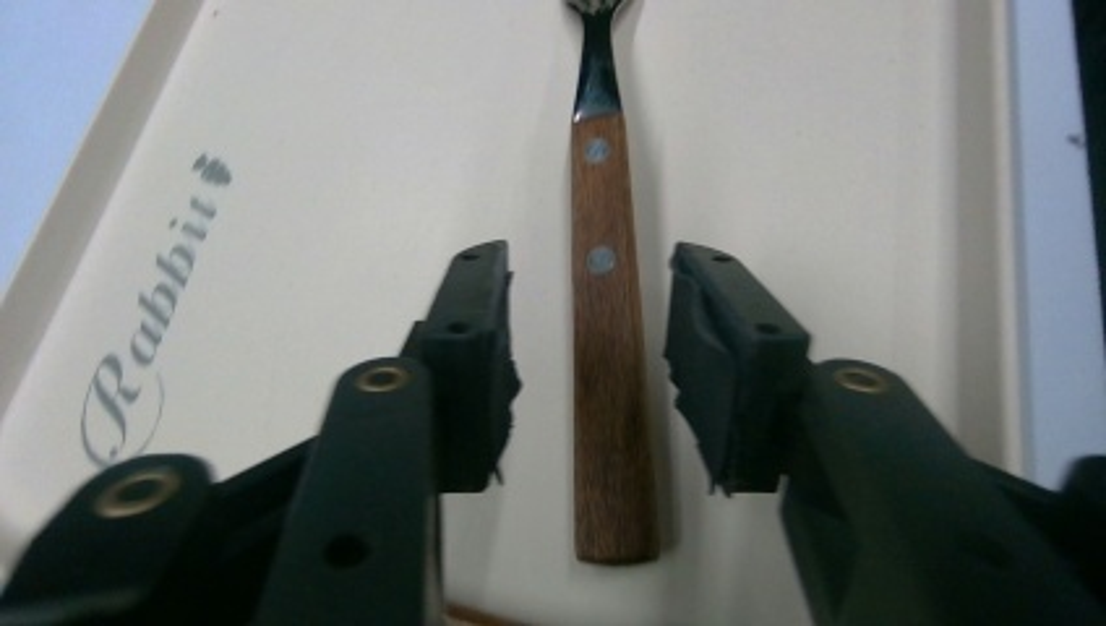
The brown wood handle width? approx. 0.5 in
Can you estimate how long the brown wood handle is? approx. 4.1 in
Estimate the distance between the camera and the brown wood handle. approx. 4.5 in
